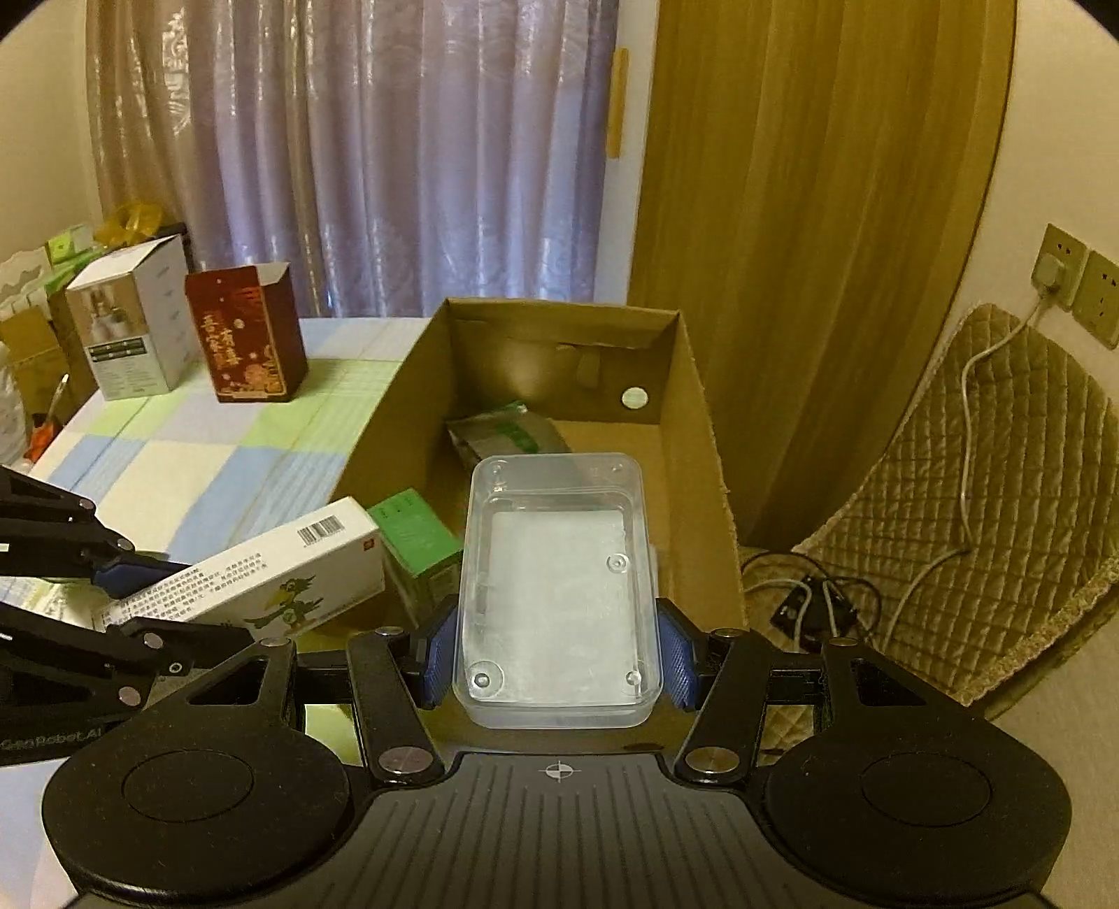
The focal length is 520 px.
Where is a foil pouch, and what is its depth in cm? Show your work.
Position in the image: (508, 434)
Opposite edges: (453, 443), (554, 425)
Size in pixels = sqrt((554 - 453)^2 + (443 - 425)^2) = 103 px
Actual size: about 9.0 cm
Depth = focal length * actual size / size in pixels = 520 * 9.0 / 103 = 45.4 cm
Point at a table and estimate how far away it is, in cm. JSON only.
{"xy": [210, 476], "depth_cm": 43.5}
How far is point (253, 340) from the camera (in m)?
0.463
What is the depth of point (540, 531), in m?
0.142
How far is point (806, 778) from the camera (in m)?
0.050
